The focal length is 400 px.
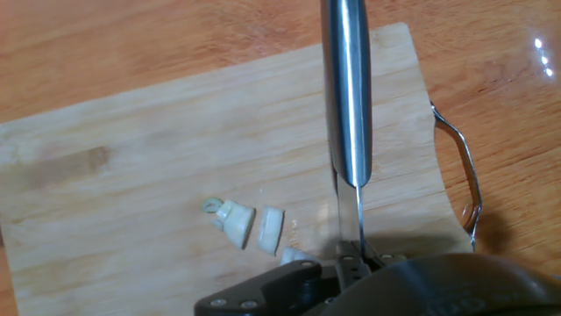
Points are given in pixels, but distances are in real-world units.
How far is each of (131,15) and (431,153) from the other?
0.858 ft

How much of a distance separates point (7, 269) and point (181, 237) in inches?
5.70

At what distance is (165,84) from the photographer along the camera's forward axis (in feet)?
0.993

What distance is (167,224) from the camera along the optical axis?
11.56 inches

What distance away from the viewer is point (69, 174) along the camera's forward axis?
298 mm

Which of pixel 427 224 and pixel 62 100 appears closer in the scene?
pixel 427 224

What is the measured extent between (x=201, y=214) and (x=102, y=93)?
0.423ft

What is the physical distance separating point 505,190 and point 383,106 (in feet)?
0.381

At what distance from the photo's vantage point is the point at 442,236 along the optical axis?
291 mm

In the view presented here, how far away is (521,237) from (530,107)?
102mm

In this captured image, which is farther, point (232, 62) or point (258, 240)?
point (232, 62)

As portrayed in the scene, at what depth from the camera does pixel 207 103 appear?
11.85 inches

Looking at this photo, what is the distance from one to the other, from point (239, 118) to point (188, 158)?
4.8cm

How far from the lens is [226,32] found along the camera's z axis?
323mm

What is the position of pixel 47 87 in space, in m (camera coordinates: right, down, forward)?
(-0.193, -0.058, 0.322)

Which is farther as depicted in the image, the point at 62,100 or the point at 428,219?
the point at 62,100

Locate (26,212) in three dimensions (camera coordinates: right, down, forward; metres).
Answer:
(-0.193, 0.040, 0.296)

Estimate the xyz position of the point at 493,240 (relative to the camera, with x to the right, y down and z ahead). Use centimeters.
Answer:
(16.0, 6.2, 30.6)

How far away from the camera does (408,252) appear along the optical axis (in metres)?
0.290

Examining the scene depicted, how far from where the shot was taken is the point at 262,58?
320 millimetres

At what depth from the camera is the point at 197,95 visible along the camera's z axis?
0.990ft
